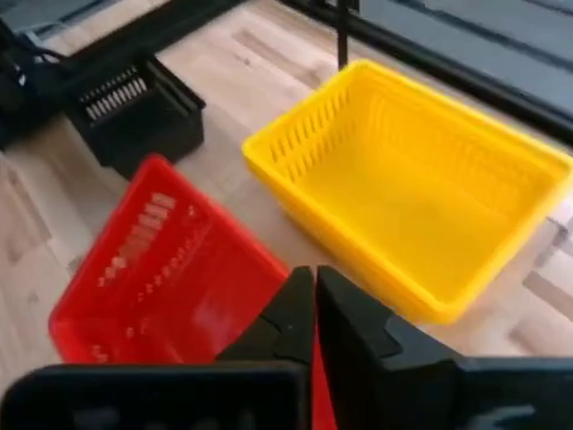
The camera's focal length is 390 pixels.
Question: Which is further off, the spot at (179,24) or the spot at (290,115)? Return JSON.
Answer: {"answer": "spot at (179,24)"}

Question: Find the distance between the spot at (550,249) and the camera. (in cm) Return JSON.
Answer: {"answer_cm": 30}

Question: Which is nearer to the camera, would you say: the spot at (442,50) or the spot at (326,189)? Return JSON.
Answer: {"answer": "spot at (326,189)"}

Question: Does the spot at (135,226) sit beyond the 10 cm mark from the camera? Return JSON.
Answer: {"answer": true}

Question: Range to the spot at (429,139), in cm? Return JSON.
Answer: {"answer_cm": 26}

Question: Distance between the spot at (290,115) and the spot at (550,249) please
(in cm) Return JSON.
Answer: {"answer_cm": 22}

